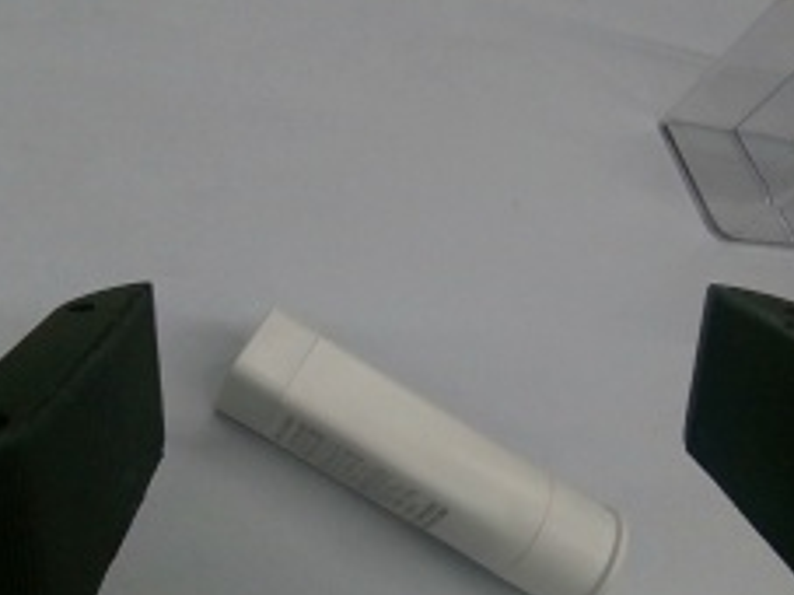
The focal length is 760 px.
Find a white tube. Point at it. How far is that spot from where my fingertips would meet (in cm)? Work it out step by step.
Where the fingertips would meet: pixel (446, 339), depth ≈ 11.2 cm
White tube: pixel (424, 463), depth ≈ 15.6 cm
Ahead = object depth − fingertip depth = 15.6 − 11.2 = 4.4 cm
Right of the fingertips ≈ 0.0 cm
Down from the fingertips ≈ 2.6 cm
Straight-line distance = √(ahead² + right² + down²) = √(4.4² + 0.0² + 2.6²) = 5.1 cm
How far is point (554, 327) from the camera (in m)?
0.219
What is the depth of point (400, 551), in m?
0.167
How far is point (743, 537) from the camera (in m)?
0.208
